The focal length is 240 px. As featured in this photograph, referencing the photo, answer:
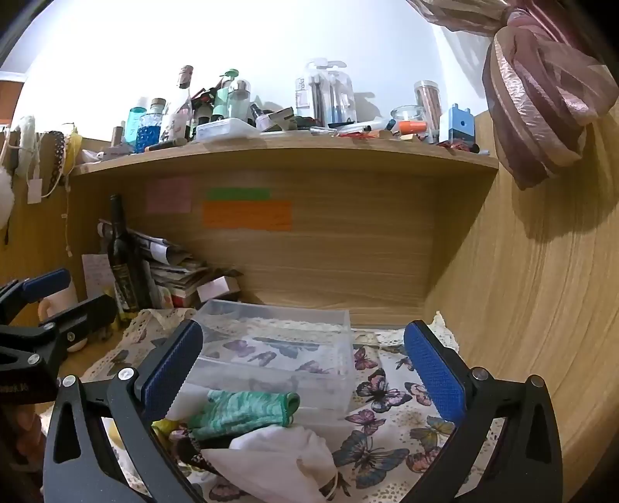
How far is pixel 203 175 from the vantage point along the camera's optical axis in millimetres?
488

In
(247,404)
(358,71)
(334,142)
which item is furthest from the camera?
(358,71)

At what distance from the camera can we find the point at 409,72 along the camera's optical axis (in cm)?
40.2

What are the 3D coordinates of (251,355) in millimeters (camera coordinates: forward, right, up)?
(385, -91, -173)

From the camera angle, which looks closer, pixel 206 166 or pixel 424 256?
pixel 206 166

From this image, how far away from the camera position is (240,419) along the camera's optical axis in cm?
18.6

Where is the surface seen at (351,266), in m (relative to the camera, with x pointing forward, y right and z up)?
(0.510, 0.104, -0.022)

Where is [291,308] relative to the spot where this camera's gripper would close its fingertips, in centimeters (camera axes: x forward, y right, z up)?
(27.8, -2.2, -5.4)

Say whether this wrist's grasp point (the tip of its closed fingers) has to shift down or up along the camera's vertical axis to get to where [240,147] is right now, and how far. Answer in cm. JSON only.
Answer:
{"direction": "up", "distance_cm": 17.0}

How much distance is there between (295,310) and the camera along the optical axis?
40.6cm

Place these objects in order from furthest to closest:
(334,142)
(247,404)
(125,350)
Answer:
(125,350) > (334,142) > (247,404)

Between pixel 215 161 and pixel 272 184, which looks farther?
pixel 272 184

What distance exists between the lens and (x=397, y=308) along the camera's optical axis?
519 mm

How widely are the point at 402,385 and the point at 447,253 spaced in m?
0.260

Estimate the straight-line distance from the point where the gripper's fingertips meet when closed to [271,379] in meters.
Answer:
0.185

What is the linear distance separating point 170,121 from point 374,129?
304 millimetres

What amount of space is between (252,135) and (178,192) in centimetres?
33.8

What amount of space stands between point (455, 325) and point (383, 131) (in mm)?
334

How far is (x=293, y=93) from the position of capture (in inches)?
17.59

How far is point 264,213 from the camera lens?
0.499 metres

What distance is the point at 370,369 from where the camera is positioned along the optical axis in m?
0.346

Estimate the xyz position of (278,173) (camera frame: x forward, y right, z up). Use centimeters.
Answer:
(47.5, -5.2, 17.2)

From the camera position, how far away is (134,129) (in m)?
0.360

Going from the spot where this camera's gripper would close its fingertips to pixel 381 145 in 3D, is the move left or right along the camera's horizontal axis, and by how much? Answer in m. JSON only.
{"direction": "right", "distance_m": 0.090}

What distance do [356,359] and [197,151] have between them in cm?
40.1

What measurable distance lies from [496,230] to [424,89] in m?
0.310
